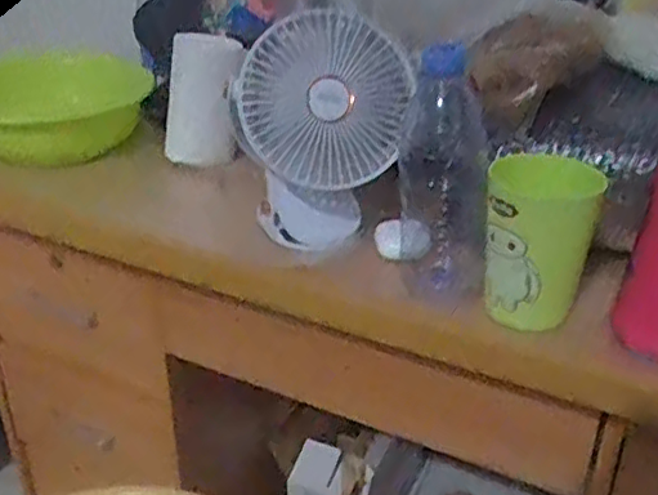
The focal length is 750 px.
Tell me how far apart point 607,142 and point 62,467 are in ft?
2.728

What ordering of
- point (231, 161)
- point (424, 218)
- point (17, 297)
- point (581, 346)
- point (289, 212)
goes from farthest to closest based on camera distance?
point (17, 297)
point (231, 161)
point (289, 212)
point (424, 218)
point (581, 346)

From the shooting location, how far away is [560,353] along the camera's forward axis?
55.1 centimetres

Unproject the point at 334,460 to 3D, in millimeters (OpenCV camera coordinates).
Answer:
(8, 332, 1165)

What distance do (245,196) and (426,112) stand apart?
30.4cm

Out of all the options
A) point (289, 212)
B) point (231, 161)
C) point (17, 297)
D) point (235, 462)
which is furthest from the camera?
point (235, 462)

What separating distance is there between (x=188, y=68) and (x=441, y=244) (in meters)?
0.371

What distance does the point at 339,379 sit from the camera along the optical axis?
2.377ft

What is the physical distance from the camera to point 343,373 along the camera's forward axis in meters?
0.719

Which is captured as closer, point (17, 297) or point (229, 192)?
point (229, 192)

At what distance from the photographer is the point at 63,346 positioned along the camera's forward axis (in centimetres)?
94.7

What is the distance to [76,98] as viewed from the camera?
2.915 ft

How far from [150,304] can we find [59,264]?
13.7 cm

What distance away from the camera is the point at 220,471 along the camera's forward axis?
1203mm

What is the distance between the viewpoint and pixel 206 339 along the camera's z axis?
790mm

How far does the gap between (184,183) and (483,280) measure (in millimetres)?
432

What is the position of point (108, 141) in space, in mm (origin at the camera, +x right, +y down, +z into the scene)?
(-265, -128, 914)

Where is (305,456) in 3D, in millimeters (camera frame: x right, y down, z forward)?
(-36, 327, 1170)

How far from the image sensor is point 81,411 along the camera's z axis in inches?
38.59

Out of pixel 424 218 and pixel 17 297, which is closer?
pixel 424 218

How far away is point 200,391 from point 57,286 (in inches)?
14.20

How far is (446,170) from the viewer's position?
0.566 m

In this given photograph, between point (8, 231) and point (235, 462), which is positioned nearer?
point (8, 231)
